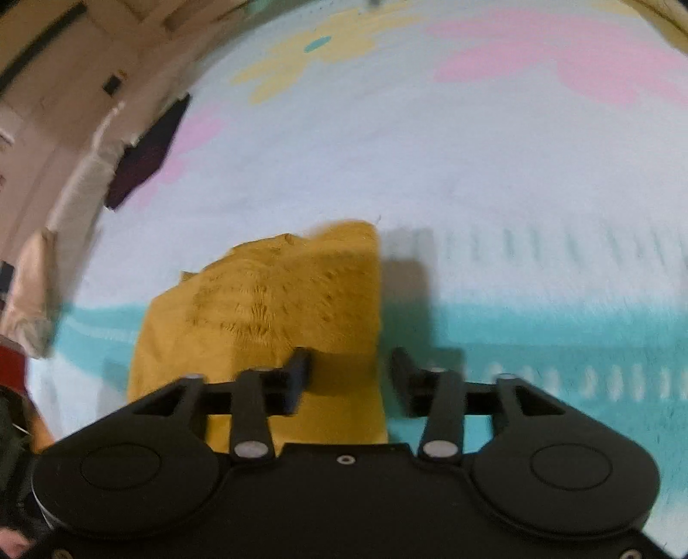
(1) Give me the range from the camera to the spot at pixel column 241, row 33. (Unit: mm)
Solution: ~649 mm
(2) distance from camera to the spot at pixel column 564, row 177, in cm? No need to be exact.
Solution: ~17 cm
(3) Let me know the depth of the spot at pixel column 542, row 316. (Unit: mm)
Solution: ~151 mm
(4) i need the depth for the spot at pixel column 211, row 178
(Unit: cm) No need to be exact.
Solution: ~36 cm
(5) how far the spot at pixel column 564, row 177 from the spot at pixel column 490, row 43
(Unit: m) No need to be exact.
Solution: ~0.21 m
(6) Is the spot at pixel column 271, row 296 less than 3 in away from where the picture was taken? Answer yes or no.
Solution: No
